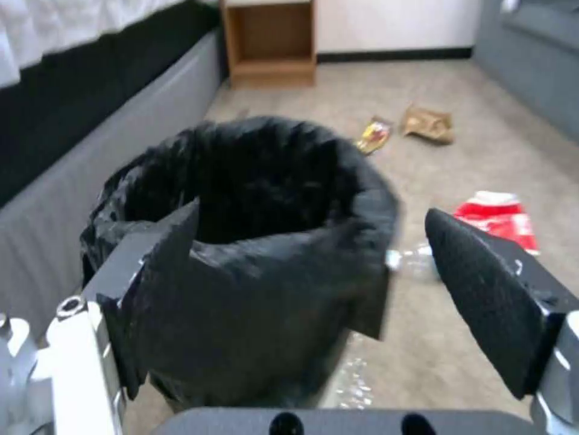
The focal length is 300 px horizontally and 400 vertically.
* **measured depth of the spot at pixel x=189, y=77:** 1044 millimeters.
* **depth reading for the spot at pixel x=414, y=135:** 1001 millimeters.
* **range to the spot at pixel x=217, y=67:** 1361 millimeters.
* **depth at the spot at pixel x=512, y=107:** 1104 millimeters.
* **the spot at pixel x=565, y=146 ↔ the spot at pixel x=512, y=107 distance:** 267 millimeters.
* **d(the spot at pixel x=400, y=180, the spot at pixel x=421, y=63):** 984 millimeters.
